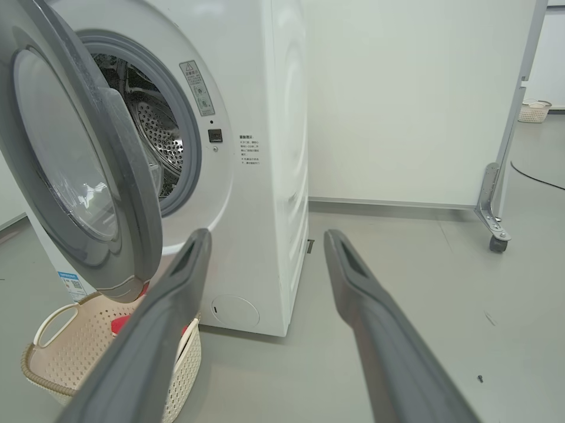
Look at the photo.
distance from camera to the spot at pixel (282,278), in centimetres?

Approx. 53.9 centimetres

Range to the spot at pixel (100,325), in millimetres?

Approx. 574 millimetres

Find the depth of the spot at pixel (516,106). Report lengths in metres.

Approx. 0.827 metres

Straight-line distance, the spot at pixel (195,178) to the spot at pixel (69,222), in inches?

Approx. 10.9 inches

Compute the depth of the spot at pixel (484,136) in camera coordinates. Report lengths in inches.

Approx. 34.7 inches

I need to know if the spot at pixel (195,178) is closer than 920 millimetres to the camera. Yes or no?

Yes

